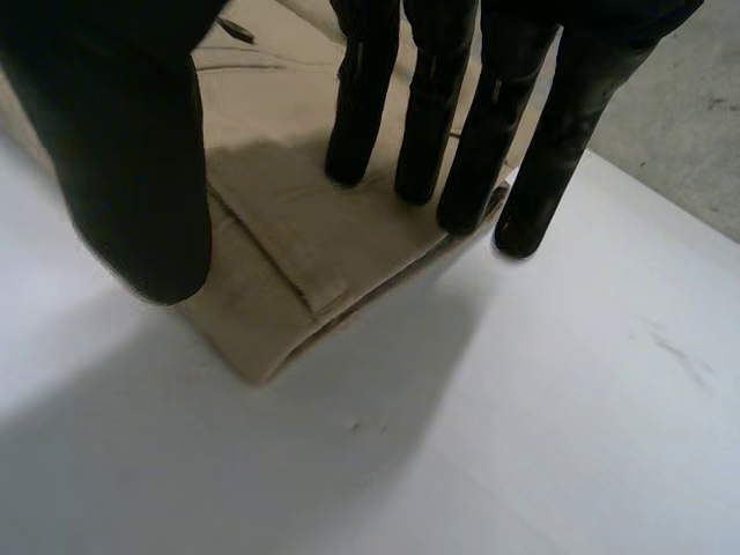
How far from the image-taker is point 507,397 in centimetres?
15.9

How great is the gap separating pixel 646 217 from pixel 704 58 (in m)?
0.21

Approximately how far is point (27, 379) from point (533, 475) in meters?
0.14

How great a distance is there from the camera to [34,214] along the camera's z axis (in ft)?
0.43

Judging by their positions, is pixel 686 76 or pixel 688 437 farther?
pixel 686 76

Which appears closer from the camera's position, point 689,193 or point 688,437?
point 688,437

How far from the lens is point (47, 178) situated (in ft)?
0.47

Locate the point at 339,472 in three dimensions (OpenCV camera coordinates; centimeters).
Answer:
(-0.7, 4.9, 11.3)

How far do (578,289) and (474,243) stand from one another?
66 millimetres

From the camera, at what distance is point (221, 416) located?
0.362 ft

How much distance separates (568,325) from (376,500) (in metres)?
0.14

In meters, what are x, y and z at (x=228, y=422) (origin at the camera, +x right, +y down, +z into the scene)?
(-0.033, 0.036, 0.110)

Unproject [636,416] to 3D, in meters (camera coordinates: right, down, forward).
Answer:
(0.109, 0.058, 0.182)

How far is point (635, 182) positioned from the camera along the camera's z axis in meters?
0.54

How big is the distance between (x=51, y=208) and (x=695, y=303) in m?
0.36

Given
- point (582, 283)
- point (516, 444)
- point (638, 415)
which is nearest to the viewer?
point (516, 444)

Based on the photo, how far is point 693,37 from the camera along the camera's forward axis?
476 millimetres

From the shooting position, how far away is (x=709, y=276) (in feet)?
1.22

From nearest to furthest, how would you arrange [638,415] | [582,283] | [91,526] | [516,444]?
[91,526] < [516,444] < [638,415] < [582,283]

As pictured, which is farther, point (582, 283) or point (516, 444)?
point (582, 283)

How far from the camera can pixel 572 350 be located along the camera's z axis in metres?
0.20

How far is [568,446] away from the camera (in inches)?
6.05

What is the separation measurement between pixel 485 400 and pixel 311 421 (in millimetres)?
64
